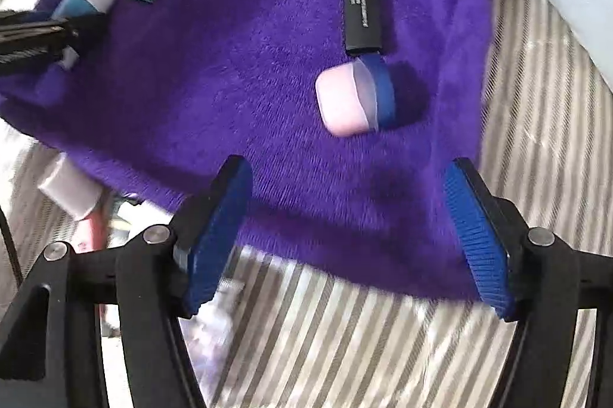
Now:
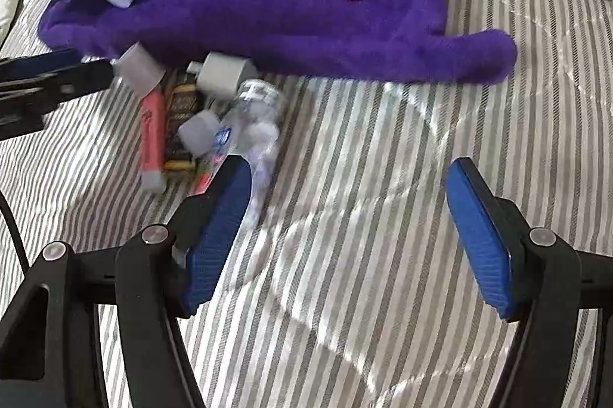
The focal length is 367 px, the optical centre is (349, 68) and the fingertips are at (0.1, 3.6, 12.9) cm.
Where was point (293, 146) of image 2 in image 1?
[251, 331]
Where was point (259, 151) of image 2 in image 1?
[209, 343]
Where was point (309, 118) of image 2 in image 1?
[272, 302]
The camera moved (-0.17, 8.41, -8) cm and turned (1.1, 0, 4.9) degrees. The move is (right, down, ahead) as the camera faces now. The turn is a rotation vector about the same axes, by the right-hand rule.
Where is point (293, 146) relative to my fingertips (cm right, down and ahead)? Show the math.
In image 1: (251, 331)
Lens distortion: too large to triangulate
Depth ≈ 21.4 cm
Right of the camera = (x − centre x) × depth ÷ focal length = (293 − 349) × 21.4 ÷ 367 = -3.3 cm
Down from the camera = (y − centre y) × depth ÷ focal length = (146 − 68) × 21.4 ÷ 367 = 4.5 cm
Offset = (right, down, depth) − fingertips = (-3.3, 4.5, 21.4) − (0.1, 3.6, 12.9) = (-3.4, 0.9, 8.5) cm
Between the fingers? no
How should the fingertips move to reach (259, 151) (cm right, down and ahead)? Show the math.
In image 1: (209, 343)
Lens distortion: too large to triangulate
Depth ≈ 19.3 cm
Right of the camera ≈ -4.9 cm
Down from the camera ≈ 4.6 cm
Offset = (right, down, depth) − fingertips = (-4.9, 4.6, 19.3) − (0.1, 3.6, 12.9) = (-5.0, 1.0, 6.4) cm
Between the fingers? no
